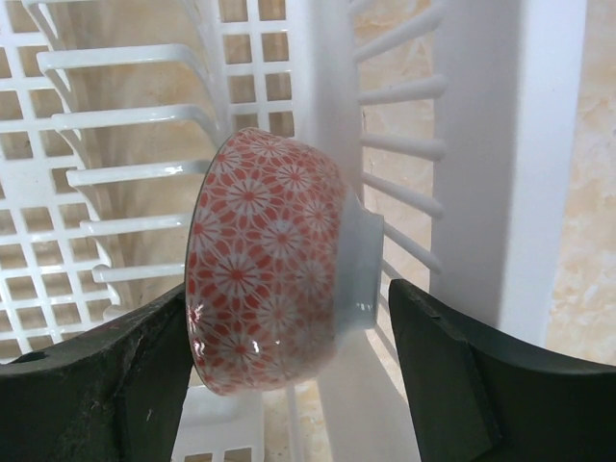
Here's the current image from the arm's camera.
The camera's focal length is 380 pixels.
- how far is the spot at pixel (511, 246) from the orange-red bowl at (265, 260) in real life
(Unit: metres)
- 0.065 metres or so.
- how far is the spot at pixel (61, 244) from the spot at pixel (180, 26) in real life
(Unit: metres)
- 0.137 metres or so.
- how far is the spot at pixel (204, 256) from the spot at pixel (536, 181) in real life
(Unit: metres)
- 0.088 metres or so.
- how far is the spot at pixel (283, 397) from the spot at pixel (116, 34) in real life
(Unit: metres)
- 0.251 metres or so.
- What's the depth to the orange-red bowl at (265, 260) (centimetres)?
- That's 10.7 centimetres.
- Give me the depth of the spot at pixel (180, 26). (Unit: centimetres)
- 19.1 centimetres, roughly.
